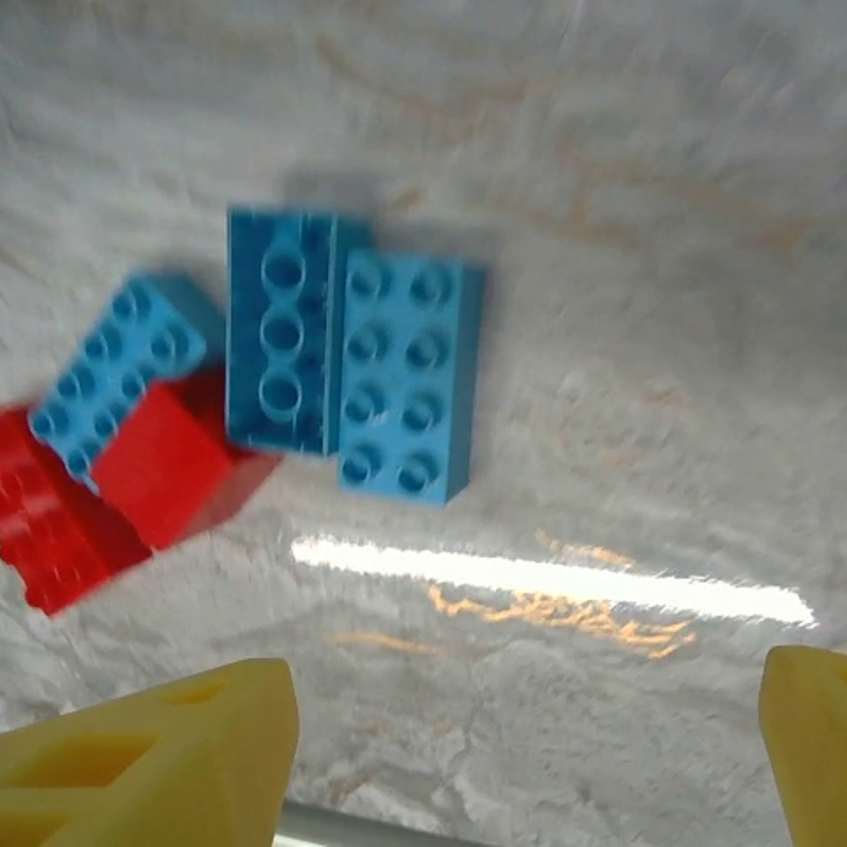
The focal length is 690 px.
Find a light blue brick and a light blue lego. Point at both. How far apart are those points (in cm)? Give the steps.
Light blue brick: at (288, 254), depth ≈ 17.7 cm
Light blue lego: at (413, 307), depth ≈ 17.4 cm
Gap in the image plane ≈ 3.6 cm
Depth gap = 17.7 - 17.4 = 0.3 cm
Distance = √(gap in the image plane² + depth gap²) = √(3.6² + 0.3²) = 3.6 cm
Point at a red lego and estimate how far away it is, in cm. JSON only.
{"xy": [60, 537], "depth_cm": 21.4}
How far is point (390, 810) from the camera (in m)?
0.23
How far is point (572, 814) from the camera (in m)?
0.21
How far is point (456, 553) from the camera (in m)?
0.20
